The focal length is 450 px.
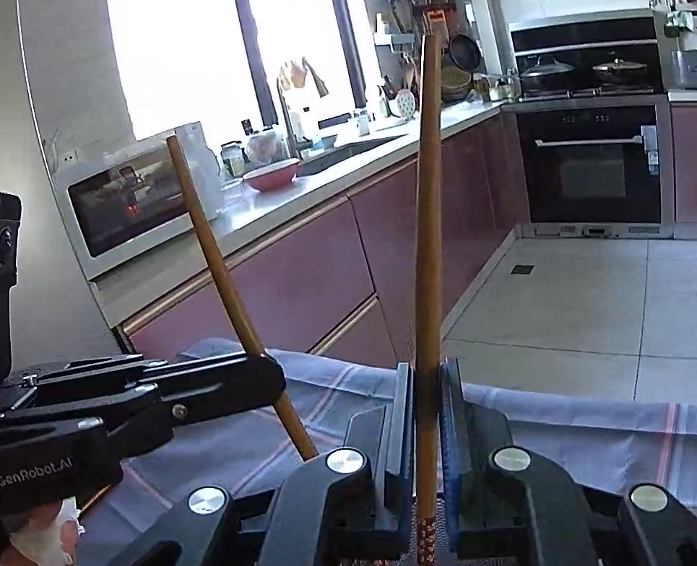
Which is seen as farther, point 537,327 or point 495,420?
point 537,327

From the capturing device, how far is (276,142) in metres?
1.568

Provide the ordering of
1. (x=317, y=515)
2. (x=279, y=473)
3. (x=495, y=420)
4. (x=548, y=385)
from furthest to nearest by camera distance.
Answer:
1. (x=548, y=385)
2. (x=279, y=473)
3. (x=495, y=420)
4. (x=317, y=515)

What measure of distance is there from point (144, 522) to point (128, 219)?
0.721 m

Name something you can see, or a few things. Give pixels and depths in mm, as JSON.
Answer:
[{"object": "oven", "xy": [594, 165], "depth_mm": 1937}, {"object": "microwave", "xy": [124, 209], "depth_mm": 887}]

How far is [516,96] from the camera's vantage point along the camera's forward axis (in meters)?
2.262

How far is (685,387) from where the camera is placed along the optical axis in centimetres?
106.8

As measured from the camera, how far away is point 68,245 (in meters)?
0.562

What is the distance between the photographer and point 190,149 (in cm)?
95.8

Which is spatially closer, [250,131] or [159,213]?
[159,213]

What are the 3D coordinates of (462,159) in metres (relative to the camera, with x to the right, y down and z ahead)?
(0.483, -0.533, 1.817)

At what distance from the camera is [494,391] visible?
372 mm

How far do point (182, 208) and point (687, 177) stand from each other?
2.152 meters

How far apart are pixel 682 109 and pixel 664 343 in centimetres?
115.0

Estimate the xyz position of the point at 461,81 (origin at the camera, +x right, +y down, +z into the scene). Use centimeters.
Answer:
(66.1, -124.2, 246.8)

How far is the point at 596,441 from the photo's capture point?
0.937 ft

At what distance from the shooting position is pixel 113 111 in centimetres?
116.1

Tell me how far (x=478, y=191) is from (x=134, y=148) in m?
1.534
